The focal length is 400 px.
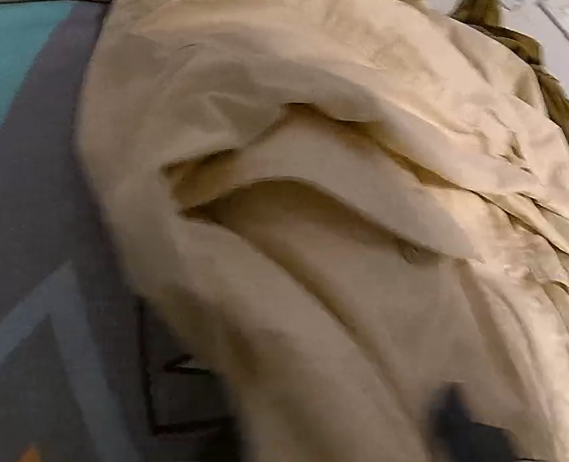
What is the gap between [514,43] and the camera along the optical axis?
41.0 centimetres

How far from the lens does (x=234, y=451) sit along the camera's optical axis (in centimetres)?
8.1

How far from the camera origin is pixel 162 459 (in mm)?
104

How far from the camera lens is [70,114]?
15.9cm

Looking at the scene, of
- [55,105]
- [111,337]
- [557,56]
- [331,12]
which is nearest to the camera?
[111,337]

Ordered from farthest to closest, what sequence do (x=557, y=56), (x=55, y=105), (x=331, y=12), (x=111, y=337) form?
(x=557, y=56), (x=331, y=12), (x=55, y=105), (x=111, y=337)

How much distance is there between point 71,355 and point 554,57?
29.92 inches

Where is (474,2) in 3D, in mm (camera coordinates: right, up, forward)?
(247, 340, 460)

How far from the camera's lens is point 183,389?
121mm

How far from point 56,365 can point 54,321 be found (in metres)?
0.01

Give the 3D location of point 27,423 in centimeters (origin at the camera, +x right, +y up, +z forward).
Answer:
(-7.8, -5.0, 8.9)

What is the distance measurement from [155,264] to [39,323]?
45 millimetres

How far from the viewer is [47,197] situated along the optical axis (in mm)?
134

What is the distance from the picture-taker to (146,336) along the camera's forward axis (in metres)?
0.12

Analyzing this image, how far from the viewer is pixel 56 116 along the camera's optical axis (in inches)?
6.11

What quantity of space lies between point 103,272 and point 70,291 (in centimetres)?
1.4

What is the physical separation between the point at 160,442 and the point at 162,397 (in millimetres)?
15

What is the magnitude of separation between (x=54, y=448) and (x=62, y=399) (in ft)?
0.05

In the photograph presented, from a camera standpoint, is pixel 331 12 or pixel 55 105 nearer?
pixel 55 105

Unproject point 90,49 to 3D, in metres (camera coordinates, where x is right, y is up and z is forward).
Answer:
(-0.109, 0.101, 0.186)

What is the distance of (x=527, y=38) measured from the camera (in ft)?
1.40
